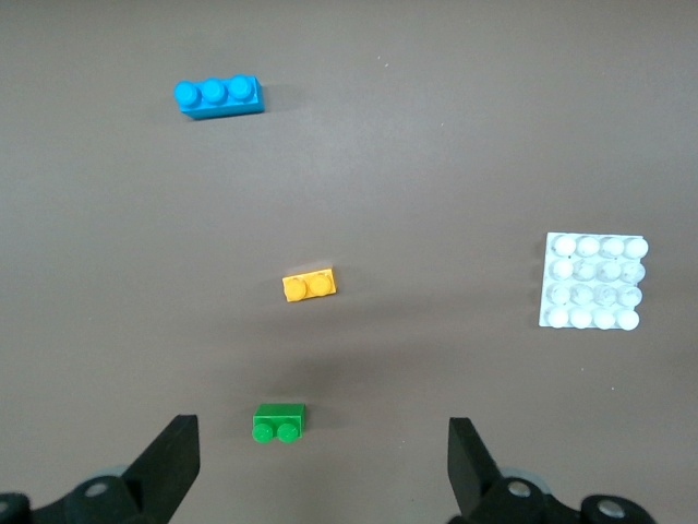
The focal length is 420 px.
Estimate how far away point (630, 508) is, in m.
0.098
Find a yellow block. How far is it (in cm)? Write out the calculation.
Pixel: (308, 286)
Endpoints: (283, 290), (334, 280)
Size in pixels = sqrt((334 - 283)^2 + (290 - 280)^2) = 52 px
True size: about 6.4 cm
Depth = focal length * true size / size in pixels = 420 * 6.4 / 52 = 51.7 cm
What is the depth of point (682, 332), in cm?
57.9
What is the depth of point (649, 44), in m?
0.525
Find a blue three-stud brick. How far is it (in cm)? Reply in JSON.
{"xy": [218, 95], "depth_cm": 48.6}
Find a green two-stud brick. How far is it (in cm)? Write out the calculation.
Pixel: (279, 424)
Endpoints: (253, 423), (304, 423)
Size in pixels = 304 - 253 = 51 px
True size: about 6.7 cm
Depth = focal length * true size / size in pixels = 420 * 6.7 / 51 = 55.2 cm
